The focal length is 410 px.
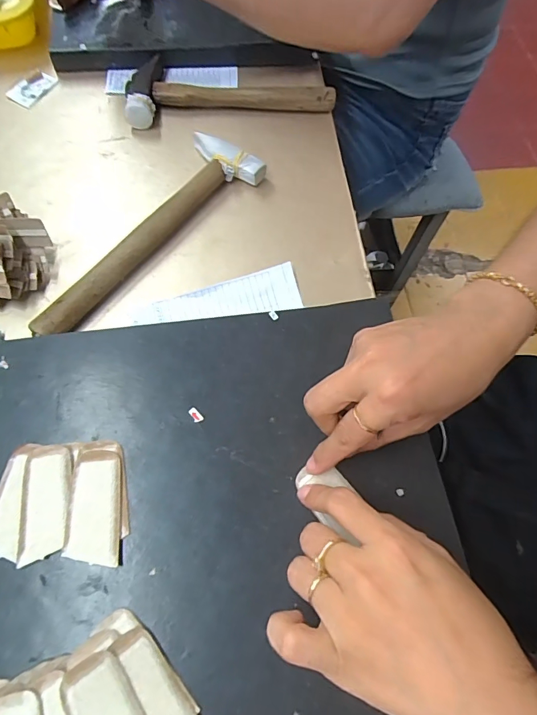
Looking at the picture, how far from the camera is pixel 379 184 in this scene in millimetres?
604

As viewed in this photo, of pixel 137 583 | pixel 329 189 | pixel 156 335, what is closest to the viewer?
pixel 137 583

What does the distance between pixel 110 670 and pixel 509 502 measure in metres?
0.29

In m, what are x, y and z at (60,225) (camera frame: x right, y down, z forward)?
(-0.189, -0.120, 0.376)

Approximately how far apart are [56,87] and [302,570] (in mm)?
526

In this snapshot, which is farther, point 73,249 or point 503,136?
point 503,136

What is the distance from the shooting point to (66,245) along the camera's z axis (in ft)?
1.22

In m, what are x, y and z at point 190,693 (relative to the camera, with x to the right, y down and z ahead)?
(-0.044, 0.190, 0.234)

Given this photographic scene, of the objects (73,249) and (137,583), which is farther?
(73,249)

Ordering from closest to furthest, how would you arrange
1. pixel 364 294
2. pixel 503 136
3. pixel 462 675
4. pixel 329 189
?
pixel 462 675 → pixel 364 294 → pixel 329 189 → pixel 503 136

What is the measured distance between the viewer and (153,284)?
356mm

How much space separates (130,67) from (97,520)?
46.5cm

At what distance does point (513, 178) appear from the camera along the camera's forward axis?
55.54 inches

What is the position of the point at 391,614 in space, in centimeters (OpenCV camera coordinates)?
(5.7, 12.0, 19.3)

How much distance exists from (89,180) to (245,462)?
31.5 cm

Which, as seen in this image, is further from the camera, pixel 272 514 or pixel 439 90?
pixel 439 90

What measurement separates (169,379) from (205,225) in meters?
0.16

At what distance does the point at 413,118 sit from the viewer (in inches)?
22.22

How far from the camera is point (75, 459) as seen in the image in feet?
0.91

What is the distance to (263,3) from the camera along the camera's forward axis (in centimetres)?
38.0

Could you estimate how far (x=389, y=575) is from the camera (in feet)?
0.66

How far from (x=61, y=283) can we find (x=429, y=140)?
540mm

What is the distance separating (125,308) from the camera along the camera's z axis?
34.7cm
